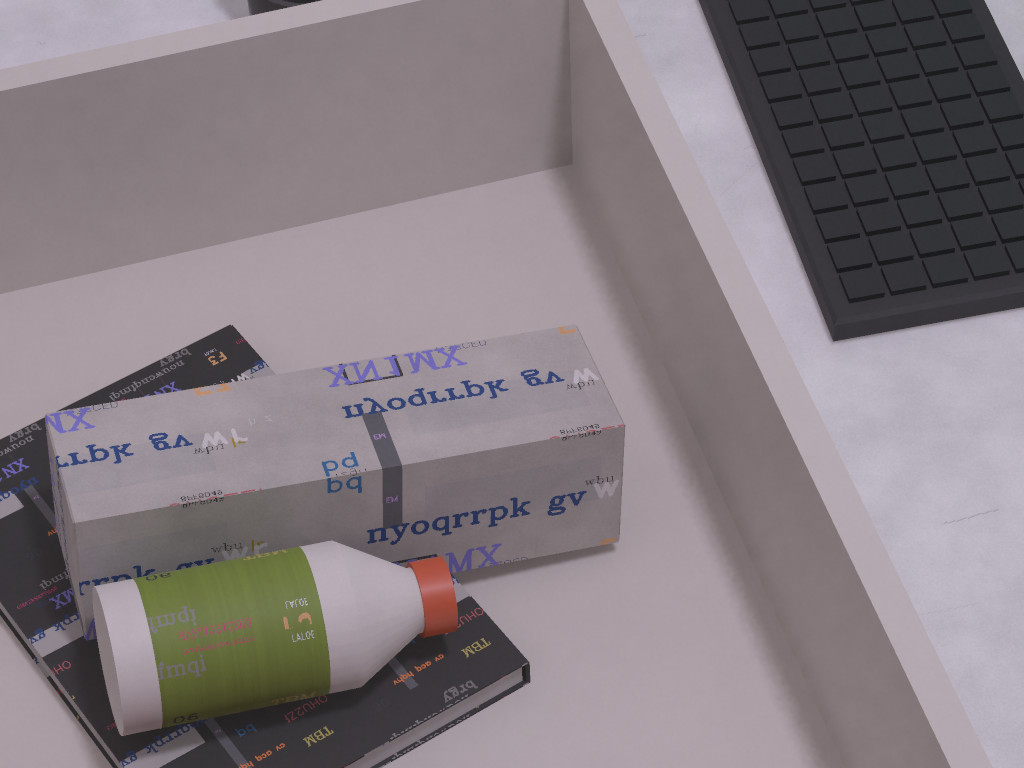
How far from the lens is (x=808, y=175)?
140.7 centimetres

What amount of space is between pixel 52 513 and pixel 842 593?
13.51 inches

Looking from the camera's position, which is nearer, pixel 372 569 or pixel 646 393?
pixel 372 569

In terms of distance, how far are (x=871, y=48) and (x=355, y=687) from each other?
1.469 feet

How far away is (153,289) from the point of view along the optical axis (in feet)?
4.564

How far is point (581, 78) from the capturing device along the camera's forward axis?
1.376 meters

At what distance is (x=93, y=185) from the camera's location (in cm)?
136.2

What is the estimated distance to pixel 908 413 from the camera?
52.37 inches

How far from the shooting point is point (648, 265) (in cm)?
133.3

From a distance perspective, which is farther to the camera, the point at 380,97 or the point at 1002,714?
the point at 380,97

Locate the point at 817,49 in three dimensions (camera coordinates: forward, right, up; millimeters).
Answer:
(1465, 144, 158)

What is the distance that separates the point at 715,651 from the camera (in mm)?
1243

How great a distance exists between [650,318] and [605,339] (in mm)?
23

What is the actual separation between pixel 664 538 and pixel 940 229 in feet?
0.683

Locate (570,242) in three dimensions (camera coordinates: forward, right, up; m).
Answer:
(1.403, 0.026, 0.064)

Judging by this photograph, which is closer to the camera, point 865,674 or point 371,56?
point 865,674

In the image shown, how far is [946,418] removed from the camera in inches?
52.27
